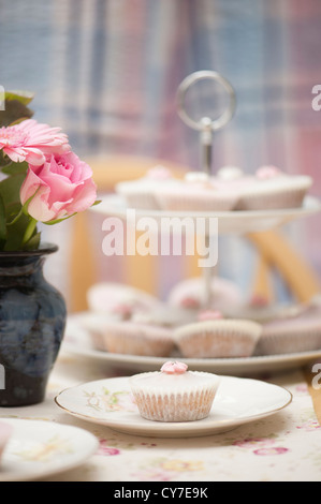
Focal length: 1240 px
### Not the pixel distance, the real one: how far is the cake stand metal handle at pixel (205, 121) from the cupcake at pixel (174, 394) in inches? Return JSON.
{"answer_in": 16.0}

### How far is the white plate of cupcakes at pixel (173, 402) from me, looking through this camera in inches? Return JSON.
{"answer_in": 35.2}

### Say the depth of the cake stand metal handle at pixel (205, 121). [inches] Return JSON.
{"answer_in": 48.3}

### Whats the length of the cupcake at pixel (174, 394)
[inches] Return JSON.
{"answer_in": 2.4}

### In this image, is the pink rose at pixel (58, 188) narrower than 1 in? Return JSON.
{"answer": false}

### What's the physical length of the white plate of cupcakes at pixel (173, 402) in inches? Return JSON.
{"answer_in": 6.7}

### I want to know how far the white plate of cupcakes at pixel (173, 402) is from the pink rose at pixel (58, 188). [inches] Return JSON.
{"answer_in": 7.0}

